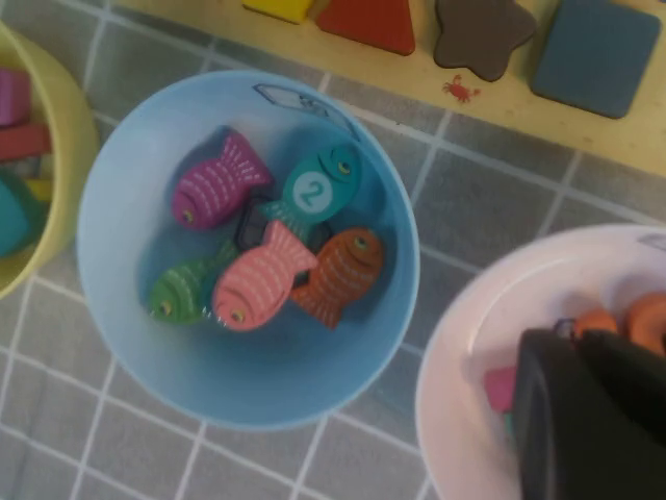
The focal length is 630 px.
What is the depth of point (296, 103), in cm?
23.1
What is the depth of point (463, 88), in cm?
23.4
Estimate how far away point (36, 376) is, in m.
0.30
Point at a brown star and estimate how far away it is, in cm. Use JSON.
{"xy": [482, 30], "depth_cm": 22.5}
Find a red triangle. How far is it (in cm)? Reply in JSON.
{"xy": [378, 23], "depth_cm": 23.4}
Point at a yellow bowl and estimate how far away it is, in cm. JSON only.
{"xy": [58, 101], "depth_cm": 24.0}
